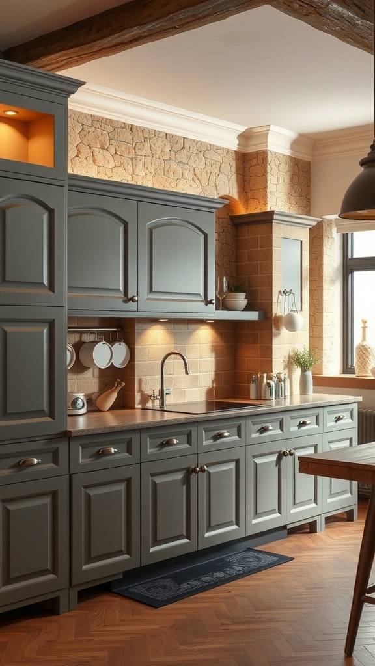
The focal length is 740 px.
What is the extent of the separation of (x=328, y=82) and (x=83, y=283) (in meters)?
2.13

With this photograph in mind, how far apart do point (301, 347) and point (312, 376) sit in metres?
0.32

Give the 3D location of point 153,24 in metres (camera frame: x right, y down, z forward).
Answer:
(-0.16, -1.44, 3.46)

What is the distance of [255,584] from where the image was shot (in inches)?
171

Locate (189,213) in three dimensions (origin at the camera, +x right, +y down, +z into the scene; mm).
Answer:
(16, -823, 5129)

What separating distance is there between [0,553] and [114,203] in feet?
7.01

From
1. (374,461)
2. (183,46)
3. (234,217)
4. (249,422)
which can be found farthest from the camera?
(234,217)

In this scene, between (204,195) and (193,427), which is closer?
(193,427)

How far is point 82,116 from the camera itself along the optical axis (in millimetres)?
4824

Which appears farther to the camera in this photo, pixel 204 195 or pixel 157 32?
pixel 204 195

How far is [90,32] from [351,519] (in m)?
4.04

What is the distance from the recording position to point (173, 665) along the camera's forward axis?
130 inches

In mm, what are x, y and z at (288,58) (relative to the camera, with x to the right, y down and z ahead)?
(602, -1646, 4453)

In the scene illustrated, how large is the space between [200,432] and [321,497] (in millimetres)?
1439

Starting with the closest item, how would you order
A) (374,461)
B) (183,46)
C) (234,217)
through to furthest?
(374,461), (183,46), (234,217)

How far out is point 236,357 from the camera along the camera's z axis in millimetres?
6090

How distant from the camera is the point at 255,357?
5969mm

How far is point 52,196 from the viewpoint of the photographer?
151 inches

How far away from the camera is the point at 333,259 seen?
21.9 ft

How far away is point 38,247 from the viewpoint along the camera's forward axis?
3.78m

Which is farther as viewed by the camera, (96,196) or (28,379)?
(96,196)

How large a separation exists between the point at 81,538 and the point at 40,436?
2.04 feet

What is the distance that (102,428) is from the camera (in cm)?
400
